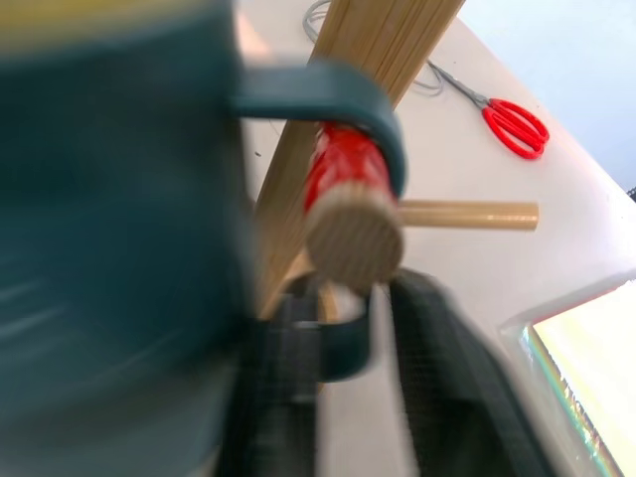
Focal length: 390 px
- range delta pixel (453,108) minus pixel (440,303): 32.0 cm
- camera distance pixel (590,223) minus pixel (29,147): 31.5 cm
- pixel (378,56) or pixel (490,130) farther away: pixel (490,130)
- pixel (60,170) depth value: 5.5 cm
- estimated 3D distance, pixel (440,303) to pixel (60,170): 6.7 cm
- measured distance pixel (453,108) to pixel (490,130): 4.3 cm
